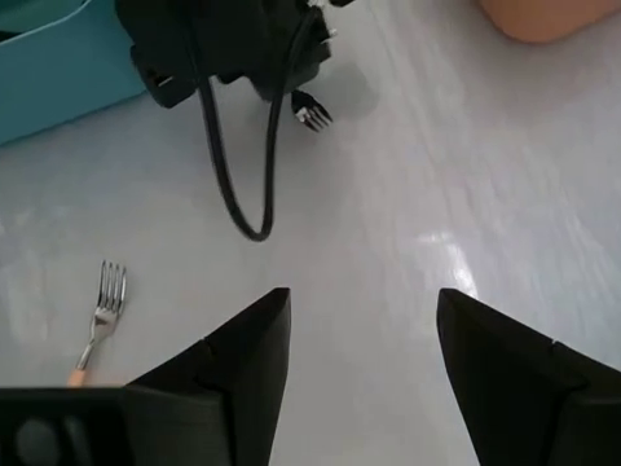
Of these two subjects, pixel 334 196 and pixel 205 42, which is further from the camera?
pixel 334 196

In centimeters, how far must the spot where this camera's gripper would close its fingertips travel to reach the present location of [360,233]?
23.7

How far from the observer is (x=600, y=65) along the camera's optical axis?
1.116 ft

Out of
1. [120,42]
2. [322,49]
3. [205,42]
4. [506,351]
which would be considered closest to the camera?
[506,351]

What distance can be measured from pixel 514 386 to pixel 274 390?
4.6 centimetres

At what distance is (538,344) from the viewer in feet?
0.237

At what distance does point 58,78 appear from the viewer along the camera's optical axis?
348mm

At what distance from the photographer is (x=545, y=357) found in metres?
0.067

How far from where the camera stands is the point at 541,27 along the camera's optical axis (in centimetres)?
33.4

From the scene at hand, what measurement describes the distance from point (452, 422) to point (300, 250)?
0.171m

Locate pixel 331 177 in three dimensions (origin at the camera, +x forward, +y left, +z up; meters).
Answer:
(0.360, -0.019, 0.047)

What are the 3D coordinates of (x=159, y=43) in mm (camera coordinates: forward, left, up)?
(217, 77, 97)

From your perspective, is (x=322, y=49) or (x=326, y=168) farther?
(x=326, y=168)

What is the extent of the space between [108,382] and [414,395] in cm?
24.9

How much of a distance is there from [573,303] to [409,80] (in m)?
0.226

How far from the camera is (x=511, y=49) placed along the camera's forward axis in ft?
1.178

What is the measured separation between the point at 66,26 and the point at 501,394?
352mm

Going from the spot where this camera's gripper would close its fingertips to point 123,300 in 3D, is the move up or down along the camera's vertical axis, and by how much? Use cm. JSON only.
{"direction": "down", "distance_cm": 4.0}

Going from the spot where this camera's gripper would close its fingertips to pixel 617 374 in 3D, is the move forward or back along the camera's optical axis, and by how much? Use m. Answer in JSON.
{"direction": "back", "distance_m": 0.047}

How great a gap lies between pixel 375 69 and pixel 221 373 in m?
0.365

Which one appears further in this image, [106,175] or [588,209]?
[106,175]

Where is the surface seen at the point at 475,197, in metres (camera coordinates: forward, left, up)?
(0.332, -0.133, 0.029)

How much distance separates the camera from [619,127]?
32.4 cm

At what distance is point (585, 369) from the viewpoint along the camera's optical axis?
6.3 centimetres

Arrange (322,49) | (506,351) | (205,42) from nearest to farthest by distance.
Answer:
(506,351) < (205,42) < (322,49)

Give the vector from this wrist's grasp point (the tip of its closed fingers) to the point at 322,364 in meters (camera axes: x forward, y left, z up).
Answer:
(0.213, 0.006, -0.082)

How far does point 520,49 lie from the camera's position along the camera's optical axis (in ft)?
1.173
